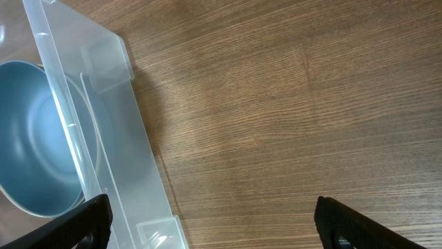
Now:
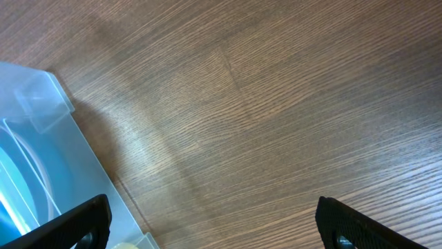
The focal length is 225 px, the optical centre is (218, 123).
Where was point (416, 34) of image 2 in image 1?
out of view
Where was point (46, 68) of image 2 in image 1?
[115, 30]
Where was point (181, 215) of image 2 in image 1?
[217, 204]
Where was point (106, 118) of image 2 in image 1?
[164, 91]
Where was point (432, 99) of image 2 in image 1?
out of view
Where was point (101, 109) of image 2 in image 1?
[161, 81]
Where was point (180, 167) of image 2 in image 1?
[228, 157]
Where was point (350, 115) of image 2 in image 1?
[429, 144]
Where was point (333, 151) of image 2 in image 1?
[399, 177]
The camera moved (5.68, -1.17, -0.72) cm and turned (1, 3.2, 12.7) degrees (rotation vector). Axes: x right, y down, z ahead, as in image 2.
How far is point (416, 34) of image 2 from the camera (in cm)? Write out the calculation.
Match in image 1: out of view, so can't triangulate
Depth ≈ 22.1 cm
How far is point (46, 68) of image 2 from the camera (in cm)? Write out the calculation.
Match in image 1: (115, 30)
Lens distortion: small
Without the rotation = (115, 30) rotated by (-1, -3.2, -12.7) degrees = (82, 59)
Shift in x = 82 − 46 = 36 px
Pixels from centre = 82 − 218 = -136 px
Depth = (focal length × move right − pixels from centre × move ahead) / shift = (225 × 5.68 − (-136) × (-0.72)) / 36 = (1278 − 97.92) / 36 = 1180.08 / 36 = 32.8 cm
